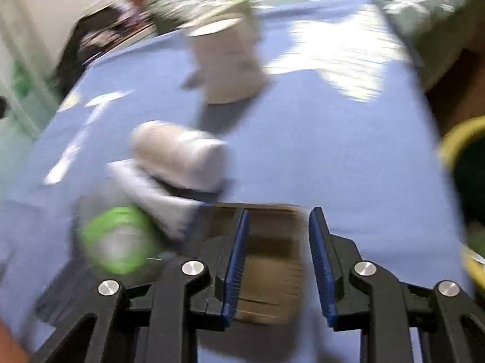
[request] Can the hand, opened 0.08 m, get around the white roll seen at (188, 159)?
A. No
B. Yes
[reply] B. Yes
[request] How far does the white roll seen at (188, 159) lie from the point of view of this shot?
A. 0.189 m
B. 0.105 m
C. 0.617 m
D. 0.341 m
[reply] A. 0.189 m
